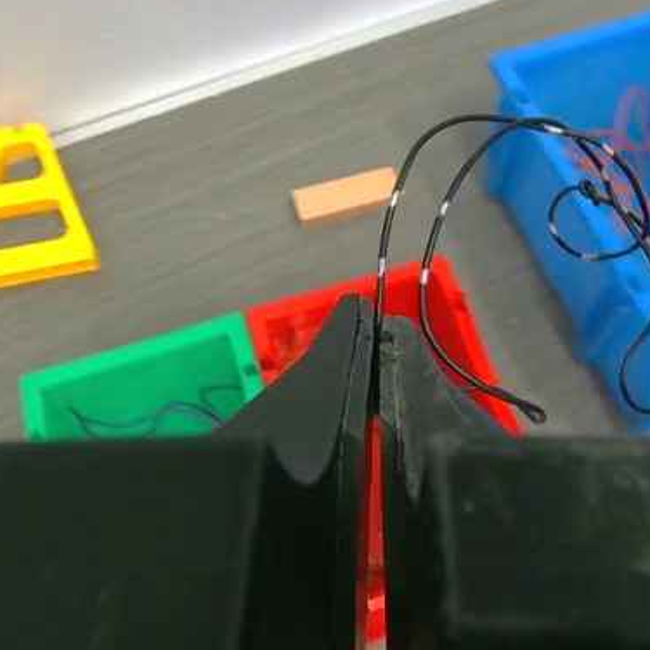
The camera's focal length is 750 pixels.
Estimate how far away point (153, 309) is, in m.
0.50
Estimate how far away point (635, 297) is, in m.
0.40
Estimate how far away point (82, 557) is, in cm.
3.1
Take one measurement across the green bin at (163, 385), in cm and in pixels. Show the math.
Real size ~ 11.9 cm
Opposite edges: (26, 429), (256, 362)
Apparent size = sqrt((256 - 26)**2 + (429 - 362)**2) = 240 px
